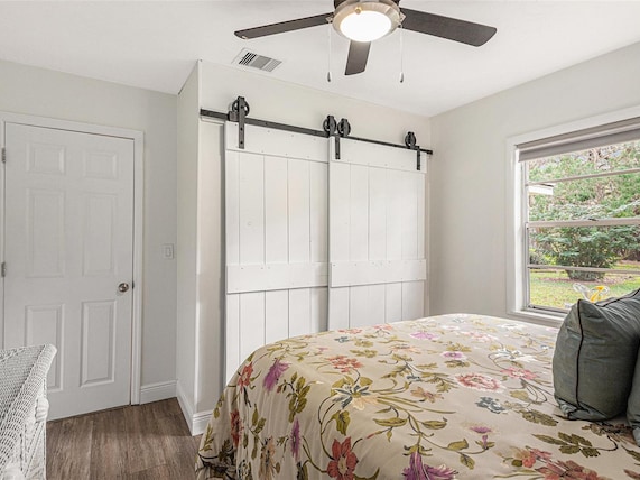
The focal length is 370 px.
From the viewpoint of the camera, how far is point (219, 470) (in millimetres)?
1619

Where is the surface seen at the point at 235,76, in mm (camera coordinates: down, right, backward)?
(-1150, -593, -2604)

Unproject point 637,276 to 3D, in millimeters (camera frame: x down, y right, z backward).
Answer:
(232, 2021, -2351)

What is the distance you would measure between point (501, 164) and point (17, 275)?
3670mm

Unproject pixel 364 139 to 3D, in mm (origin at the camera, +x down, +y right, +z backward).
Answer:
(-851, 380, -3130)

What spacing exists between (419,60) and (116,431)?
3216 mm

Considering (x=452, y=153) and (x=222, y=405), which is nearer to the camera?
(x=222, y=405)

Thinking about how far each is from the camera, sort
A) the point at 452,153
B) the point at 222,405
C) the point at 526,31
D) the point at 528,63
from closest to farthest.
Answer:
the point at 222,405 → the point at 526,31 → the point at 528,63 → the point at 452,153

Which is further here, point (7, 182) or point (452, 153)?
point (452, 153)

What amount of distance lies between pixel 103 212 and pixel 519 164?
3.24m

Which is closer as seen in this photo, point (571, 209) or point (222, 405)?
point (222, 405)

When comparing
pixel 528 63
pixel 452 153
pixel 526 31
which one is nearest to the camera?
pixel 526 31

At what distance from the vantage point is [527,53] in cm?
238

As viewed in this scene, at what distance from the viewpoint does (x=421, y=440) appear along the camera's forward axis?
2.87 feet

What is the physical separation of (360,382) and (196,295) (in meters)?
1.58

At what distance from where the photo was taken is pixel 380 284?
3.20m

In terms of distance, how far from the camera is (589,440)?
2.86 feet

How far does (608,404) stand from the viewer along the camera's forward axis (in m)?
0.96

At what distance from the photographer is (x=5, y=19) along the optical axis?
6.63 ft

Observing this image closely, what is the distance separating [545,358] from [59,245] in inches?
119

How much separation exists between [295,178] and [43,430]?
2.02 m

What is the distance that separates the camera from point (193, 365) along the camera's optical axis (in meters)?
2.51

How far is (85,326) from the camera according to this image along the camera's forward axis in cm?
273
